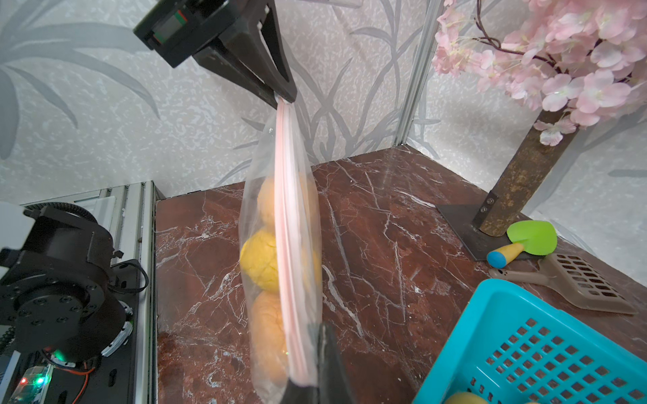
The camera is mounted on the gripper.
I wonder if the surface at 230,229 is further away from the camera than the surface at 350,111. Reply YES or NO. NO
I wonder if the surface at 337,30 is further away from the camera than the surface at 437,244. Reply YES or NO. YES
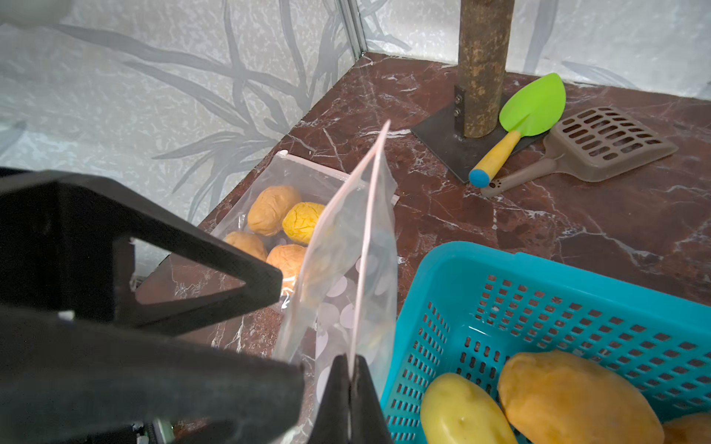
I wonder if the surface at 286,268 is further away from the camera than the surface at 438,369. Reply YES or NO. YES
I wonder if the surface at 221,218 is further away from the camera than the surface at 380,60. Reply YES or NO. NO
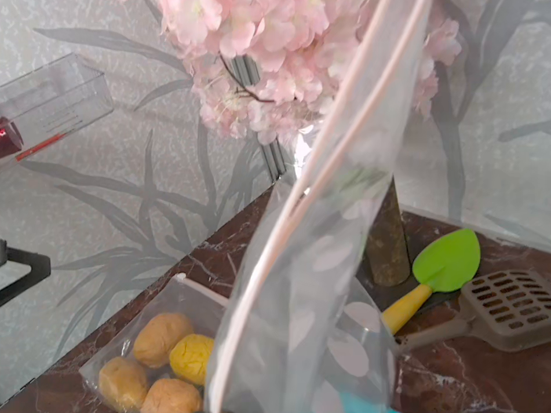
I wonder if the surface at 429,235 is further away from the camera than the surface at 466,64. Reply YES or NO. YES
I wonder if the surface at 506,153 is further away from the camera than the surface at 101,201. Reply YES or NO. NO
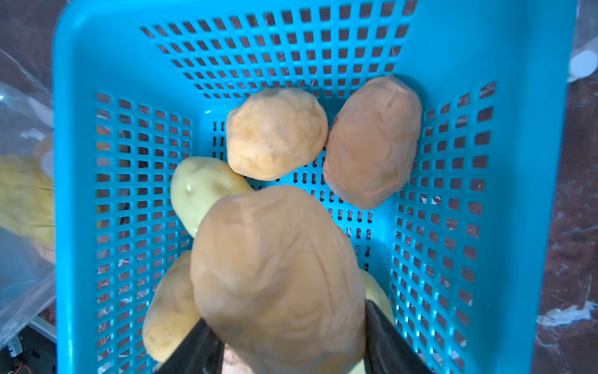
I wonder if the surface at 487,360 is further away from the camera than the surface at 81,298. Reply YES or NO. NO
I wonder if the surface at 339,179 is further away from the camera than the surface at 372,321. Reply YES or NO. YES
